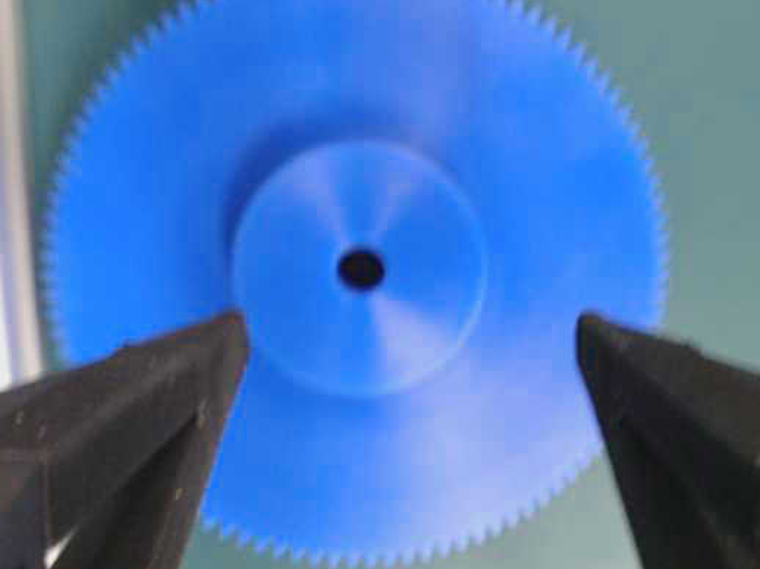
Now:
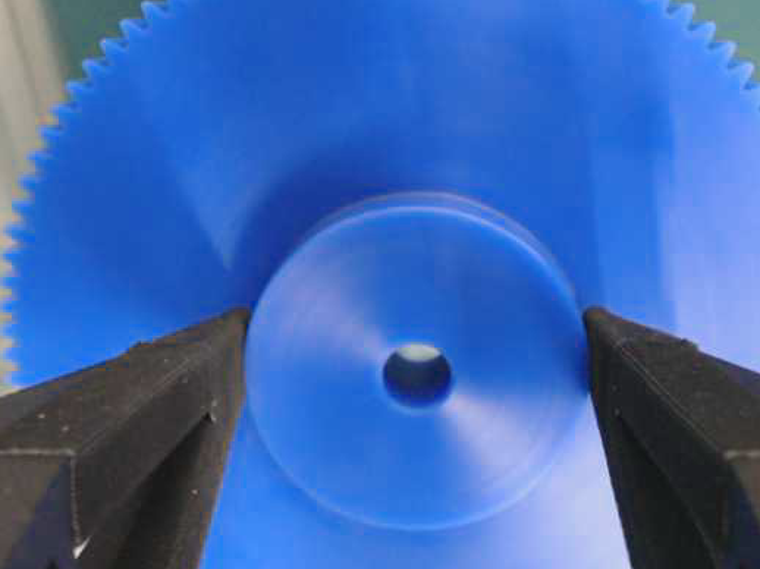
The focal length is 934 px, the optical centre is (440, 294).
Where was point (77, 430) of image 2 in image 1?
on the gripper
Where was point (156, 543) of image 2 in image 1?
on the gripper
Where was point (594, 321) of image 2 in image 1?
on the gripper
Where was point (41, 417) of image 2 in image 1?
on the gripper
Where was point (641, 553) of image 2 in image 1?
on the gripper
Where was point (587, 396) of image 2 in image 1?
moved
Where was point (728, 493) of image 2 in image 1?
on the gripper
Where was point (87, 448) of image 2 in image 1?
on the gripper
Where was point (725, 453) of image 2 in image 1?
on the gripper
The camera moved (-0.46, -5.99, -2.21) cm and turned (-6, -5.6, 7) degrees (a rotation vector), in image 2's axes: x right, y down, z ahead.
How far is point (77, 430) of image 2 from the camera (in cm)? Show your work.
In image 1: it moves with the camera, so can't triangulate
Depth ≈ 10.5 cm
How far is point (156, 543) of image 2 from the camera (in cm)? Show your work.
In image 1: it moves with the camera, so can't triangulate
Depth ≈ 13.0 cm
